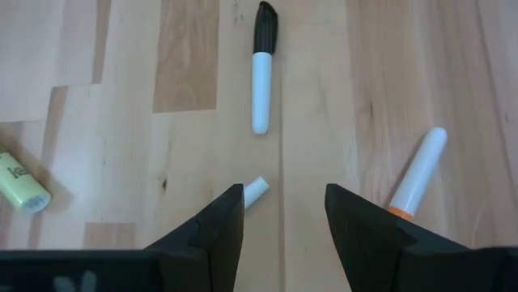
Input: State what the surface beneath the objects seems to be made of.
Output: The surface seems to be made of wood.
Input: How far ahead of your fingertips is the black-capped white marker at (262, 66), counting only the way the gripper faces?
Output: 74 millimeters
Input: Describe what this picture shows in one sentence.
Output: A black gripper is held above a light wooden surface with several marker-like objects scattered on it, including a white one with a black cap.
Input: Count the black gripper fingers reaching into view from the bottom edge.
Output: Two fingers
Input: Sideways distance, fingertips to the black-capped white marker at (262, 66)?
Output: 9 millimeters left
